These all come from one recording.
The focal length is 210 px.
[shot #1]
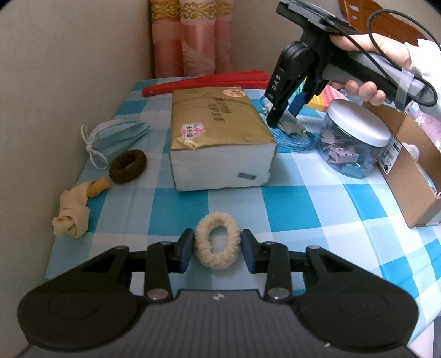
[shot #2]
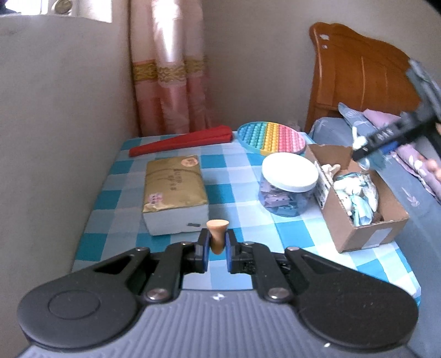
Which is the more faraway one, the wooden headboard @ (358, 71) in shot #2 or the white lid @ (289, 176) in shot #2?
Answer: wooden headboard
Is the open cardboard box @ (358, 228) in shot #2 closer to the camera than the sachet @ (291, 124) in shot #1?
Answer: yes
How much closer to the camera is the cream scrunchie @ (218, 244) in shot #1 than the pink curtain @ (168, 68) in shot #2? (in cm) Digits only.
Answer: 34.2
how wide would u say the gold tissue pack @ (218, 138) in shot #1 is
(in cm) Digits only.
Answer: 9.2
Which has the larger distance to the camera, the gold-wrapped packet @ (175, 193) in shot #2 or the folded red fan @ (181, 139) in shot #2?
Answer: folded red fan
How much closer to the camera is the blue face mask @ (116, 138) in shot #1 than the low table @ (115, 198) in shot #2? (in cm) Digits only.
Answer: 13.9
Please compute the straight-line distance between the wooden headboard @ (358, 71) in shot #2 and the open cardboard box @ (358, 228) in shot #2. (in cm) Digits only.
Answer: 126.4
